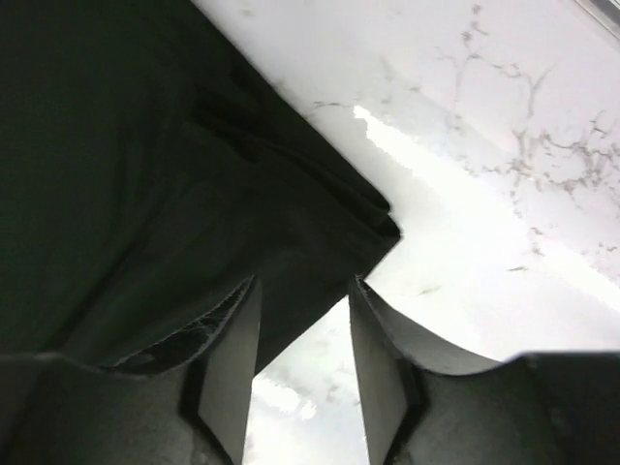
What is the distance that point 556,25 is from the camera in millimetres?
154

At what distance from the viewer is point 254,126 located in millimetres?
169

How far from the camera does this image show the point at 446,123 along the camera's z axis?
0.168 metres

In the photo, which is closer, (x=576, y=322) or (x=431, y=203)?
(x=431, y=203)

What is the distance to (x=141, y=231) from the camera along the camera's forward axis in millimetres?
184

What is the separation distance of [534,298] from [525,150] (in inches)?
3.14

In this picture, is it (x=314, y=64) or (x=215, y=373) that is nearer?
(x=215, y=373)

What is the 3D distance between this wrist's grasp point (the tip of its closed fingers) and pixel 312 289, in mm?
50

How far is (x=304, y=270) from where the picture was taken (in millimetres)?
194

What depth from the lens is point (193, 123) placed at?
16.9 cm

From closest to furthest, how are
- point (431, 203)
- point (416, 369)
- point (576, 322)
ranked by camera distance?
point (416, 369), point (431, 203), point (576, 322)

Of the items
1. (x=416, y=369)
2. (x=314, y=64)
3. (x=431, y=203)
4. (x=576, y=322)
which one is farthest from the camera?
(x=576, y=322)

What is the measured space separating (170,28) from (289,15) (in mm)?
50

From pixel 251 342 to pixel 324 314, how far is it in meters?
0.091

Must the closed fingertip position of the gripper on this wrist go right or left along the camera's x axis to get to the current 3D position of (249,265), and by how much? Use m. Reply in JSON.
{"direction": "left", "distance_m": 0.028}

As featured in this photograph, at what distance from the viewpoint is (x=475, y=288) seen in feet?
0.645

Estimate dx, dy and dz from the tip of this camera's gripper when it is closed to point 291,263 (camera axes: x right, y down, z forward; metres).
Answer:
(-0.007, -0.005, 0.043)

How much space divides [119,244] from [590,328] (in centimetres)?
25.2

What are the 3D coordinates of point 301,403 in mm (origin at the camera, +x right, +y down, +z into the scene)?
(-4, 102, 227)

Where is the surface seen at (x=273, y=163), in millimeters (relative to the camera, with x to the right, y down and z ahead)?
(-16, -32, 175)

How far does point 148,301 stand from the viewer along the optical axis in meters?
0.198

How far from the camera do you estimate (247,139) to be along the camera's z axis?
17.1 cm

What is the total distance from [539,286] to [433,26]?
0.138m

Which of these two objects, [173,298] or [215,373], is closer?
[215,373]

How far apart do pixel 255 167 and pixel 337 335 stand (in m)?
0.102

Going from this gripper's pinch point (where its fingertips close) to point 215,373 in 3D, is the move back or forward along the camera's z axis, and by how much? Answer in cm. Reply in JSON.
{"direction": "back", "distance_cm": 7.5}

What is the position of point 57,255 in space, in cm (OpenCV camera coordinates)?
(-12.8, 1.1, 19.1)
